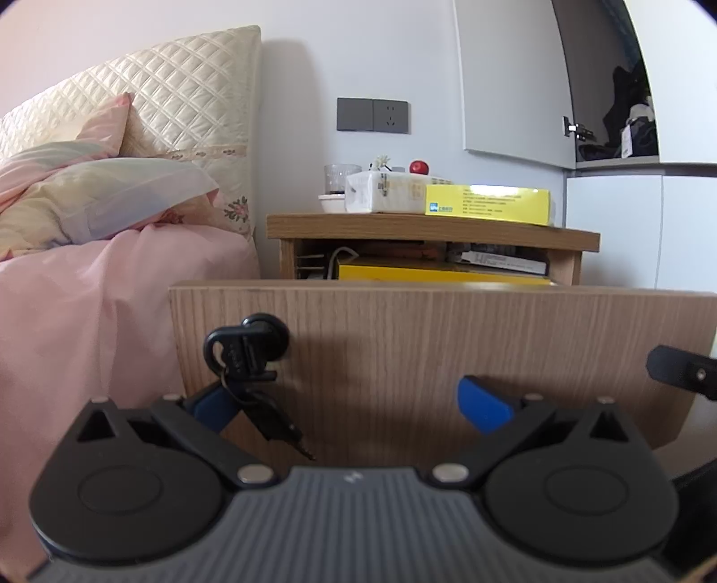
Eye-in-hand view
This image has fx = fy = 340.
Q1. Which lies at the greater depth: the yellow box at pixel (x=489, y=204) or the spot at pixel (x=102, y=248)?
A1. The yellow box at pixel (x=489, y=204).

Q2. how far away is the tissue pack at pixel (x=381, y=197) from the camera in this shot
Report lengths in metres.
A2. 0.41 metres.

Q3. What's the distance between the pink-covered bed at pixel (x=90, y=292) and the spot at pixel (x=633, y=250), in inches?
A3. 34 inches.

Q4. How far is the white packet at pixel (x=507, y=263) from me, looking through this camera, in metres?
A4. 0.40 metres.

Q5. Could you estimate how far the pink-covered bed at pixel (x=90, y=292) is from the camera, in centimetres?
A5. 17 centimetres.

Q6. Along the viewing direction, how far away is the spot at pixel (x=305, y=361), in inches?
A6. 6 inches.

